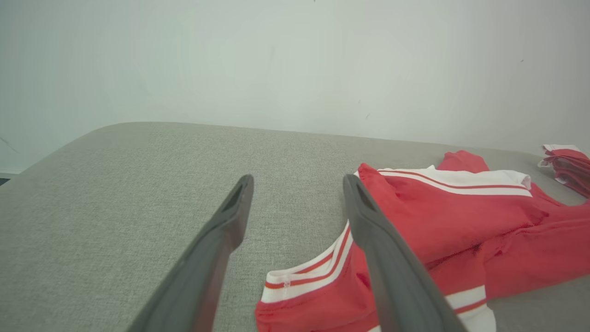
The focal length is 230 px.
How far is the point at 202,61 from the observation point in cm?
52.5

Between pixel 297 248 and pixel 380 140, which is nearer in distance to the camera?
pixel 297 248

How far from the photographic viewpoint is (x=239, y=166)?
30.4 cm

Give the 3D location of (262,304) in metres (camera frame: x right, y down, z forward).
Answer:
(-0.024, 0.096, 0.163)

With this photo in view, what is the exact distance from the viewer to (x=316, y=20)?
49.4 cm

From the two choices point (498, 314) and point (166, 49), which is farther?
point (166, 49)

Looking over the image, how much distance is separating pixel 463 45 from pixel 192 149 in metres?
0.669

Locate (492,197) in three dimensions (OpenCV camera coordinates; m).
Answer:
(0.210, 0.024, 0.229)

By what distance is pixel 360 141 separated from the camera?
43.2 cm

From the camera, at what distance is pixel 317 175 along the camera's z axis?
0.301 m

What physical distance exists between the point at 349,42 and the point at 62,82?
720mm

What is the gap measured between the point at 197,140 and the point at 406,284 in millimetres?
374

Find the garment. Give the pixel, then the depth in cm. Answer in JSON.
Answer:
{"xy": [451, 212], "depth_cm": 21.7}

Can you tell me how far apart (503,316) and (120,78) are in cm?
79.4

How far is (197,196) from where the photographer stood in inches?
9.79

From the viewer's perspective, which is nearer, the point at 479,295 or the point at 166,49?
the point at 479,295

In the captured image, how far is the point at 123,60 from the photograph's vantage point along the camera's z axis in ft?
1.682

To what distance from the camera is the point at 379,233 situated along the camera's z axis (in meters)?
0.077
